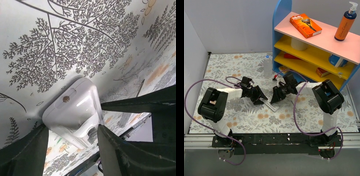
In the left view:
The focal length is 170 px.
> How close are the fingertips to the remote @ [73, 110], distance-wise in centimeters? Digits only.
2.3
